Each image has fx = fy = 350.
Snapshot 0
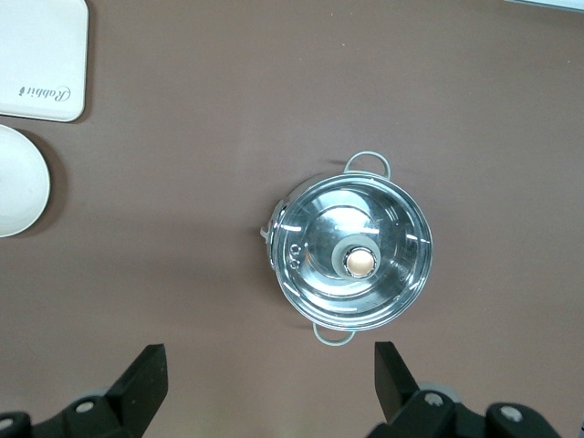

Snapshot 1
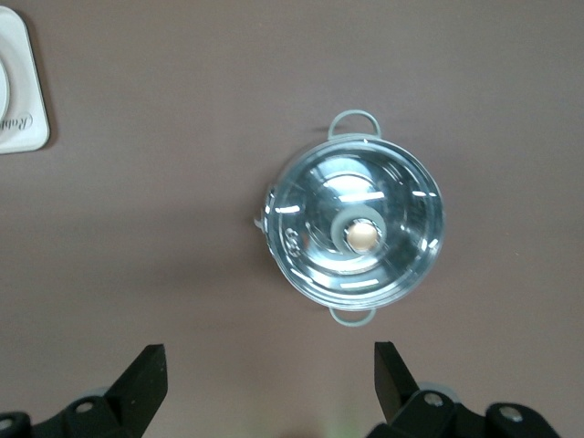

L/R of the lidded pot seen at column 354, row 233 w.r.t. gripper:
Right.
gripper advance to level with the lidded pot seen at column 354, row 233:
27.0cm.
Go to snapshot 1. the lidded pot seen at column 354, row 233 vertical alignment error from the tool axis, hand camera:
Up: 1.3cm.
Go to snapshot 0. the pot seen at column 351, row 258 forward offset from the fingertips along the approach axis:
31.3cm.
